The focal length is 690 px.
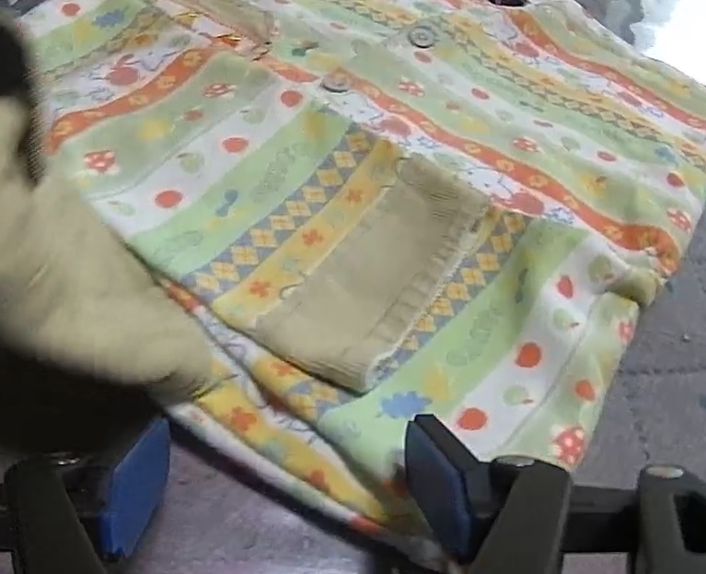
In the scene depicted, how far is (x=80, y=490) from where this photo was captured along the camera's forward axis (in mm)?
93

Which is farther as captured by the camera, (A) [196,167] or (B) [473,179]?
(B) [473,179]

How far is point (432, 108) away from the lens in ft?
1.002

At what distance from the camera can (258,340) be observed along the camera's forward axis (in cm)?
19.8

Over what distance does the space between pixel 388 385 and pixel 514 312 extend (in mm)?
55

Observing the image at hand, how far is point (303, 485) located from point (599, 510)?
10.0cm

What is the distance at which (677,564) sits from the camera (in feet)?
0.214

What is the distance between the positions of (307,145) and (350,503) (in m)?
0.136

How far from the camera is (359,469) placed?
17.6 centimetres

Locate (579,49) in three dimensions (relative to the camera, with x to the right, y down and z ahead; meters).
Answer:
(0.137, -0.138, 0.374)

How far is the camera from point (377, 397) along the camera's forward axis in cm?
19.2

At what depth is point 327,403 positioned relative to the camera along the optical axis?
18.6 centimetres

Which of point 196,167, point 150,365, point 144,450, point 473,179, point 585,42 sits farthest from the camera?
point 585,42

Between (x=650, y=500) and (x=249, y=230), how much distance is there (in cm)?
16.6

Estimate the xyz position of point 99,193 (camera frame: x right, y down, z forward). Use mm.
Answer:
(-84, -31, 215)

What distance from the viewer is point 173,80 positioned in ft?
0.847

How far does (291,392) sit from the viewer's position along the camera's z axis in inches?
7.29

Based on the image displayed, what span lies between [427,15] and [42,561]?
0.361 meters

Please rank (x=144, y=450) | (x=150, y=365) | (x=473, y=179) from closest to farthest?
(x=144, y=450) → (x=150, y=365) → (x=473, y=179)

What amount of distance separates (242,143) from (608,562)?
18.5 cm

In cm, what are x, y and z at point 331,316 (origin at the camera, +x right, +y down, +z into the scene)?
(-0.7, 0.9, 21.3)

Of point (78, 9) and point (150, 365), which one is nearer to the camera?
point (150, 365)

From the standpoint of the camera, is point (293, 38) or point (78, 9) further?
point (293, 38)
